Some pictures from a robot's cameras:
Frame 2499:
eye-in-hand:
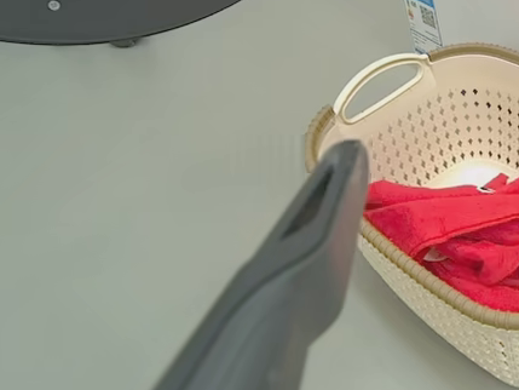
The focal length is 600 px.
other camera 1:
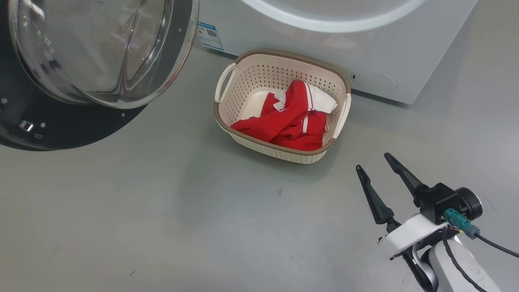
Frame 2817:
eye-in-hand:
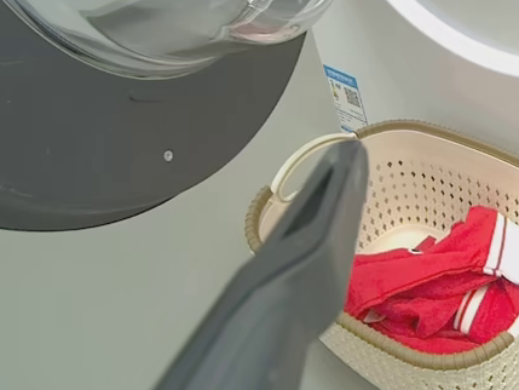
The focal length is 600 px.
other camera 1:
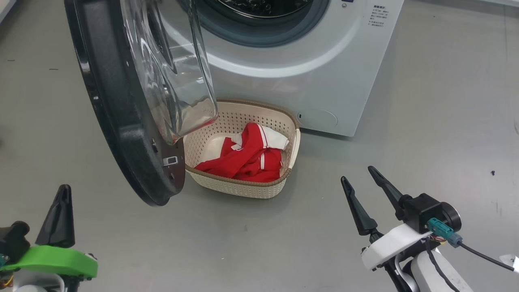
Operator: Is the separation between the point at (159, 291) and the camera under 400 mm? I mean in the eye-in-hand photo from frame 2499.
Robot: No
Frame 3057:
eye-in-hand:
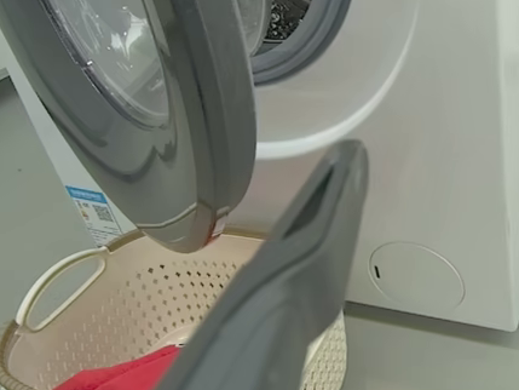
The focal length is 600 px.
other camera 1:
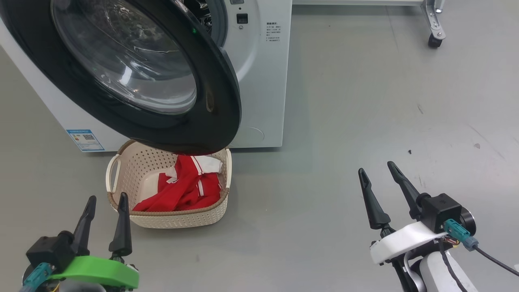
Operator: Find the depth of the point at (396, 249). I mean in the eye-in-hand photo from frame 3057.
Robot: 618 mm or so.
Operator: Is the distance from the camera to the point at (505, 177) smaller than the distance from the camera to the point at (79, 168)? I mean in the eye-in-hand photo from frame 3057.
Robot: Yes
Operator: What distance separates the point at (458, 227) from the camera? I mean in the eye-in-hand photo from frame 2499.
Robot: The camera is 429 mm from the point at (458, 227).
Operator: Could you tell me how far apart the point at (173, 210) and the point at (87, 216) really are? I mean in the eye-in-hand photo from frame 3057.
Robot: Close to 399 mm.
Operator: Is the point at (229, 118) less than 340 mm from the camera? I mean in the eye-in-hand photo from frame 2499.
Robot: No
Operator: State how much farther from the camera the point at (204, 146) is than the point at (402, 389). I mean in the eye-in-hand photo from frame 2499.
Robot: Close to 299 mm.
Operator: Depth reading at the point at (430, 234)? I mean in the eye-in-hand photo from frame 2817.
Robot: It's about 652 mm away.
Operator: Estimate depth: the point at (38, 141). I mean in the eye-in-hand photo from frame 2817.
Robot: I'd say 349 mm.
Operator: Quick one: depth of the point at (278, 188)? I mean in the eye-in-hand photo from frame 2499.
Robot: Looks like 687 mm.
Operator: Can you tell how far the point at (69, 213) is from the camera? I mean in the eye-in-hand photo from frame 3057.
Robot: It's about 1087 mm away.
